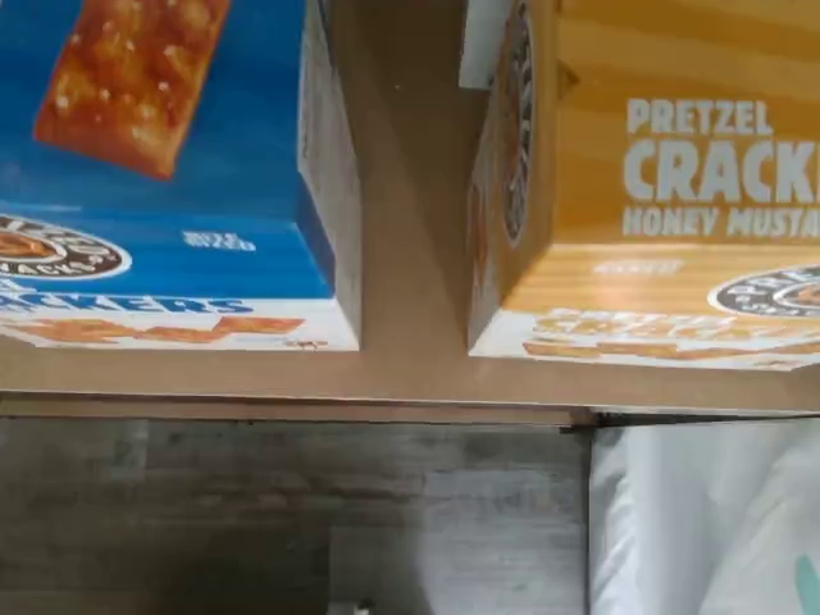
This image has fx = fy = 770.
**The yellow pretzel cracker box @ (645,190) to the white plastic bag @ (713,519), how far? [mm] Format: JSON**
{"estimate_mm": 928}

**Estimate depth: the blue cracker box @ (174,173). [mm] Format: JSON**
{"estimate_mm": 132}

